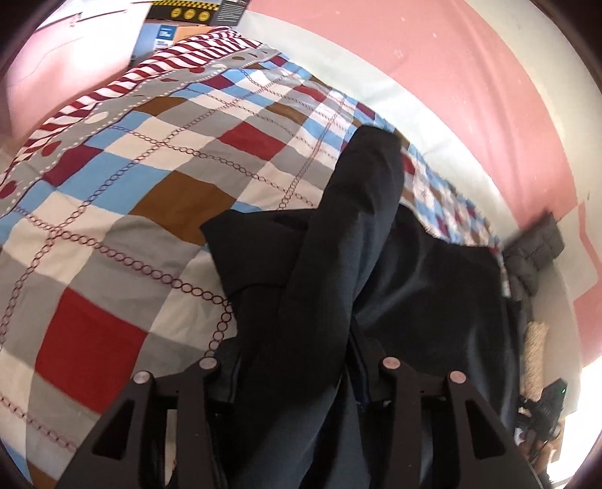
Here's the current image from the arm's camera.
**Question:** Check which of the large black garment @ (349, 225) and the checked bed cover @ (150, 169) is farther from the camera.
**Answer:** The checked bed cover.

**Question:** From the camera's point of view, which is nearer: the spot at (195, 345) or the spot at (240, 116)?
**Answer:** The spot at (195, 345).

**Question:** Depth reading at the spot at (156, 178)?
**Answer:** Roughly 17.8 cm.

**Question:** Let me know the depth of the spot at (234, 251).
**Answer:** Roughly 14.0 cm.

**Question:** Is the spot at (183, 274) or is the spot at (291, 377) the farther one from the camera?
**Answer:** The spot at (183, 274).

**Question:** Camera distance of the spot at (413, 379)?
**Answer:** Roughly 6.4 cm.

